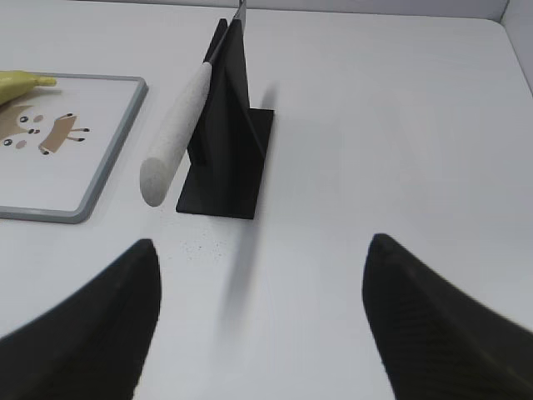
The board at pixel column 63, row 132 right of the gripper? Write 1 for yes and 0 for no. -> 0
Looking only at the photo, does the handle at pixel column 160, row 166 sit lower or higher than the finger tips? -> higher
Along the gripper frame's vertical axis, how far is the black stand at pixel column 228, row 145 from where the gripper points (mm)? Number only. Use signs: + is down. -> 53
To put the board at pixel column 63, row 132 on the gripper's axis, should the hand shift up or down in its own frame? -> down
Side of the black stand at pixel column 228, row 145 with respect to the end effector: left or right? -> left
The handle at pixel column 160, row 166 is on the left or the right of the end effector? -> left
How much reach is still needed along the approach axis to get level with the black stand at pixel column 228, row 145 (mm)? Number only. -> 268
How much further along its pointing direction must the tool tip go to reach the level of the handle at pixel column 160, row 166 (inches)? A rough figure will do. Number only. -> 5
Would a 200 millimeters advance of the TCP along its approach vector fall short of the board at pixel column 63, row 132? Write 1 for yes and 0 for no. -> 1
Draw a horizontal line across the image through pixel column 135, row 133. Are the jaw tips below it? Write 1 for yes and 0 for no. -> 1
